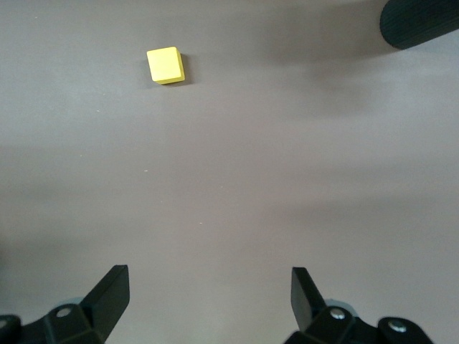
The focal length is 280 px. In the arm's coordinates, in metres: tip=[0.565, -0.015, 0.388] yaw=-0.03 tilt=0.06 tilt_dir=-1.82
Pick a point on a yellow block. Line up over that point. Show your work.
Yellow block: at (165, 61)
Where the gripper would land: (226, 170)
Gap right in the picture ≈ -0.097 m
Gap up in the picture ≈ 0.193 m
Picture right, in the arm's axes = (cos(yaw), sin(yaw)) = (cos(-0.03), sin(-0.03)) = (1.000, -0.030)
Picture up, in the arm's axes = (-sin(yaw), cos(yaw)) = (0.030, 1.000)
Move = gap right × picture right + gap up × picture up = -0.097 × (1.000, -0.030) + 0.193 × (0.030, 1.000) = (-0.091, 0.196) m
New position = tip + move = (0.565, -0.015) + (-0.091, 0.196) = (0.474, 0.181) m
Distance to move = √((-0.091)² + 0.196²) = 0.216 m
Lined up before moving (within 0.02 m)? 0.216 ≥ 0.02, so no
